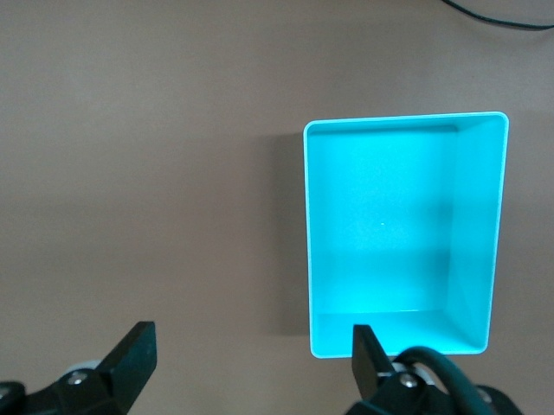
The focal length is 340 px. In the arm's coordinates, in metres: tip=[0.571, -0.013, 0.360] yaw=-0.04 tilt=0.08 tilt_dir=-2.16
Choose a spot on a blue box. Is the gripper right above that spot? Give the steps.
Blue box: at (404, 189)
Spot straight below the gripper: (279, 203)
Error right in the picture ≈ 0.189 m
Error up in the picture ≈ 0.020 m
Picture right, in the arm's axes = (cos(yaw), sin(yaw)) = (cos(-0.04), sin(-0.04)) = (0.999, -0.040)
Picture up, in the arm's axes = (-sin(yaw), cos(yaw)) = (0.040, 0.999)
Move = error right × picture right + error up × picture up = 0.189 × (0.999, -0.040) + 0.020 × (0.040, 0.999) = (0.190, 0.012) m
New position = tip + move = (0.571, -0.013) + (0.190, 0.012) = (0.761, -0.001) m
Length of the move = √(0.190² + 0.012²) = 0.190 m
Lined up (within 0.02 m)? 0.190 ≥ 0.02, so no
